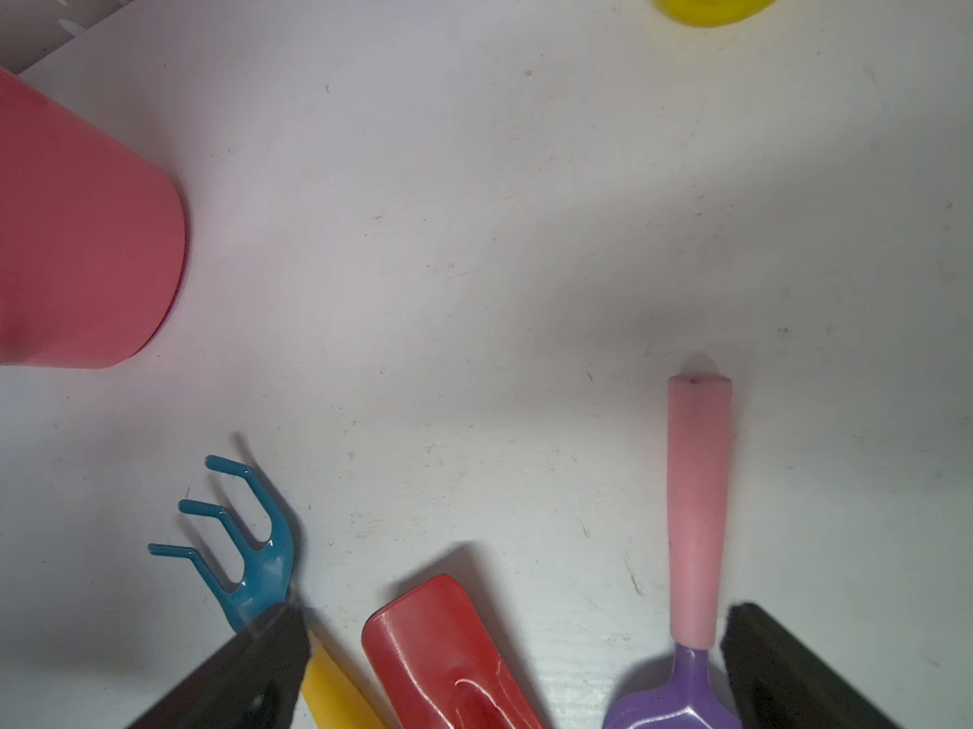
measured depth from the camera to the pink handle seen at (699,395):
17 centimetres
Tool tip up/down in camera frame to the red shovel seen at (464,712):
down
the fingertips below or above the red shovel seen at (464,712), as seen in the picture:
above
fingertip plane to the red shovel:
6 centimetres
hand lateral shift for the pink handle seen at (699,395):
right by 7 centimetres
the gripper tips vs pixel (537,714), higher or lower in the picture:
higher
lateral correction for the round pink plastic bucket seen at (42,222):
left
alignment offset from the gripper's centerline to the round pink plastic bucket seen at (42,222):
left by 26 centimetres / up by 5 centimetres
